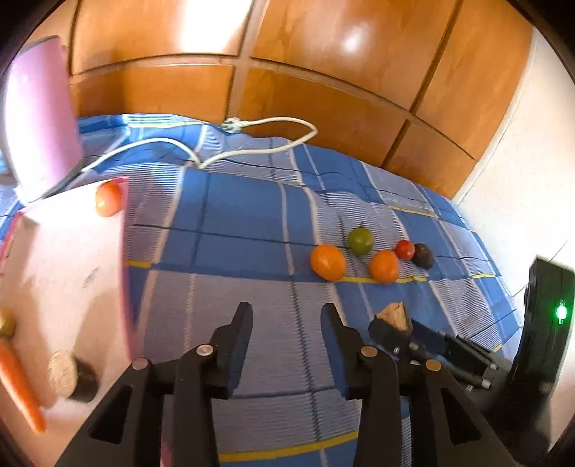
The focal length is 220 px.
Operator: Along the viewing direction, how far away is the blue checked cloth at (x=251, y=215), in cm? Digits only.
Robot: 24.9
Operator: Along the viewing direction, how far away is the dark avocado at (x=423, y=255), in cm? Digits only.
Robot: 27.5
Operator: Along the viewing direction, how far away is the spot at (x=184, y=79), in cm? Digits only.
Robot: 27.6
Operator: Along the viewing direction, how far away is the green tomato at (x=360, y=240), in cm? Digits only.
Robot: 24.8
